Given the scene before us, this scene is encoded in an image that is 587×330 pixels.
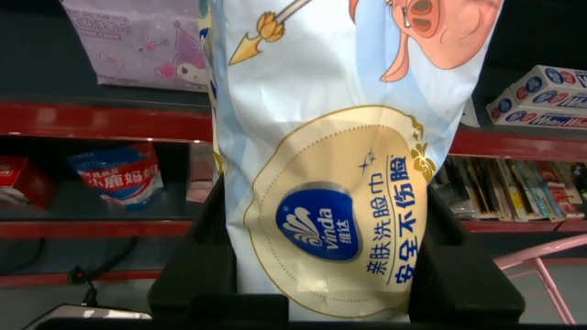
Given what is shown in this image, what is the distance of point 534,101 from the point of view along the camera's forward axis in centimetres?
37.1

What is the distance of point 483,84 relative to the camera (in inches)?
18.27

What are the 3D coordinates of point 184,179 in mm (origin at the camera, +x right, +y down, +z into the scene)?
(-264, 31, 748)

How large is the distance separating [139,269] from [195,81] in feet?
2.778

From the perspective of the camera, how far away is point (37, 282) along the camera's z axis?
925 millimetres

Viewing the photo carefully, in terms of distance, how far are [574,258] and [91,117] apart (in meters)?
1.744

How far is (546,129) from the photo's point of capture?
441 mm

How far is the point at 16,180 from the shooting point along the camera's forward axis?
1.838 ft

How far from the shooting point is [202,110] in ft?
1.147

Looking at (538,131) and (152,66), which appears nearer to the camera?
(152,66)

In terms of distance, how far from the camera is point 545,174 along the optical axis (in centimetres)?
95.1

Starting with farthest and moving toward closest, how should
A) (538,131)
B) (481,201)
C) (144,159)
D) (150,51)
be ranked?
1. (481,201)
2. (144,159)
3. (538,131)
4. (150,51)

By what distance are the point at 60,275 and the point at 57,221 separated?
39.8 centimetres

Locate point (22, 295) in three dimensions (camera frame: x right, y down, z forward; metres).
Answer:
(-0.823, 0.395, 0.923)

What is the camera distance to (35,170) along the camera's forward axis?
23.63 inches

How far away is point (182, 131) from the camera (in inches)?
14.04

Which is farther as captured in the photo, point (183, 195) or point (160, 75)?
point (183, 195)

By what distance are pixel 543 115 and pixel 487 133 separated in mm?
79

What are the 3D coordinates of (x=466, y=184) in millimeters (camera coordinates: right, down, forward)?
(502, 50, 847)

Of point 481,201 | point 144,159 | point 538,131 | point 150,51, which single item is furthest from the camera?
point 481,201

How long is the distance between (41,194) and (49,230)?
0.087 m

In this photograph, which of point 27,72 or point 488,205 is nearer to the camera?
point 27,72

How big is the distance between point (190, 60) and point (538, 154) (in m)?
0.523
